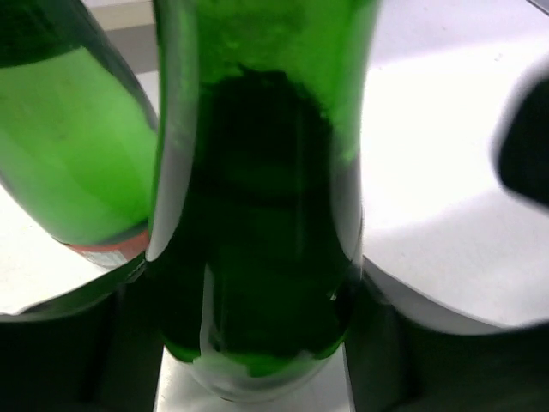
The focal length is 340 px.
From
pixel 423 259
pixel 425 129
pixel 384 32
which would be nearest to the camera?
pixel 423 259

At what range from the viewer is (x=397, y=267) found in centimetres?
20.1

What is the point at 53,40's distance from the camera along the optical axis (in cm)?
9.0

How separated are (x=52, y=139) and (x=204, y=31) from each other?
0.065m

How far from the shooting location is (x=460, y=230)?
21.8 cm

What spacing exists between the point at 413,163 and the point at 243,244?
0.655 feet

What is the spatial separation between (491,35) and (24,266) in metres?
0.466

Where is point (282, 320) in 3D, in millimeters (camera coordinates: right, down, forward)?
(3, 32, 95)

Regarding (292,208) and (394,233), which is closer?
(292,208)

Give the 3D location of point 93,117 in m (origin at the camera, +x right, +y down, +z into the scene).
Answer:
(-0.057, -0.029, 0.105)

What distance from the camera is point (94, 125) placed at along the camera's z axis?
0.106m

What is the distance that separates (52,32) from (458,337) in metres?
0.114

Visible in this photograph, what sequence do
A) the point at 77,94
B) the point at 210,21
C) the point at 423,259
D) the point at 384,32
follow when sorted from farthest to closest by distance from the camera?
the point at 384,32, the point at 423,259, the point at 77,94, the point at 210,21

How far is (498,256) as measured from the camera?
0.210 metres

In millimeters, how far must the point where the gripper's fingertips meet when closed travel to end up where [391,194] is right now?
122

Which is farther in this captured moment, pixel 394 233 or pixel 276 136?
pixel 394 233

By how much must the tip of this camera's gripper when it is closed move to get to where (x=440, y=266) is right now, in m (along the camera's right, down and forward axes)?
(0.108, 0.018, 0.054)

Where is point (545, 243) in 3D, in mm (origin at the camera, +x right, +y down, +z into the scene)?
(179, 23, 218)

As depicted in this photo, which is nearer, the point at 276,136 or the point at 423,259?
the point at 276,136

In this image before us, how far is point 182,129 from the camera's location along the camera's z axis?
0.081 metres

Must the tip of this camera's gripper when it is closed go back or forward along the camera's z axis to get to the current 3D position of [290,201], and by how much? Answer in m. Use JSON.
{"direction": "back", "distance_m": 0.063}

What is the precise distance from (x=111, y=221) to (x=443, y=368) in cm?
13.0

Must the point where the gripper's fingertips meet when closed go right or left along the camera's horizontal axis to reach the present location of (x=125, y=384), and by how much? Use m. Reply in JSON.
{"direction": "left", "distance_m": 0.022}

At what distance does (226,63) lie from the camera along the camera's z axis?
7.1cm

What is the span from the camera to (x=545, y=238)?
0.220 m

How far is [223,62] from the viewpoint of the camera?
0.071 metres
